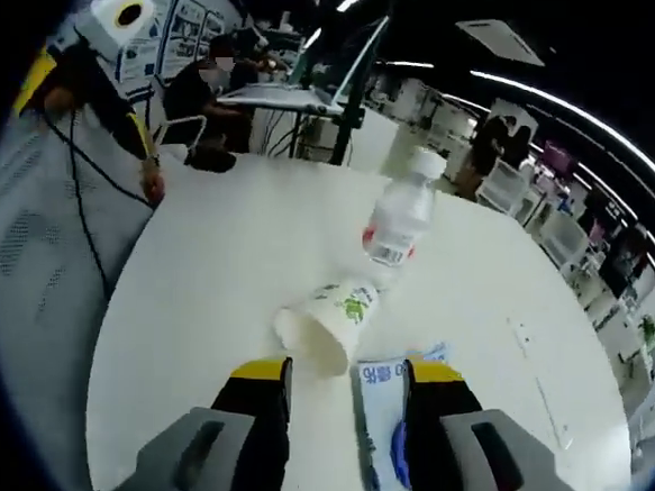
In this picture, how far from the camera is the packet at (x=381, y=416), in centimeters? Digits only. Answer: 16.1
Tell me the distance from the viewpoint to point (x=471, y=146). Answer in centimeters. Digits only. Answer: 317.6
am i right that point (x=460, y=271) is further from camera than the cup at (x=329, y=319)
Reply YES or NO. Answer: YES
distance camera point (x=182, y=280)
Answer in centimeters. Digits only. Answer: 22.3
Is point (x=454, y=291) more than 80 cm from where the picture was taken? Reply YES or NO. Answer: NO
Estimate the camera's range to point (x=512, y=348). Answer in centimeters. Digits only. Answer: 25.9
